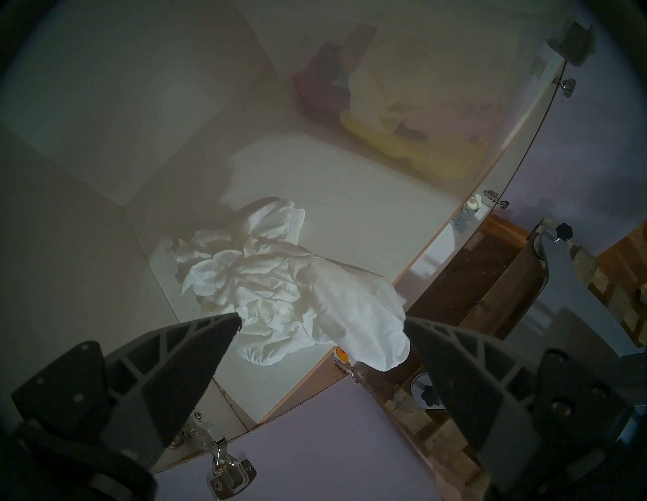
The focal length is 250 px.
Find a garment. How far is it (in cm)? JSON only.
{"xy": [322, 320], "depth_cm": 24.0}
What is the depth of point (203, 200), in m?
0.423
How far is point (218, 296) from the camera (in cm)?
29.0
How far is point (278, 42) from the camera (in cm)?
29.2
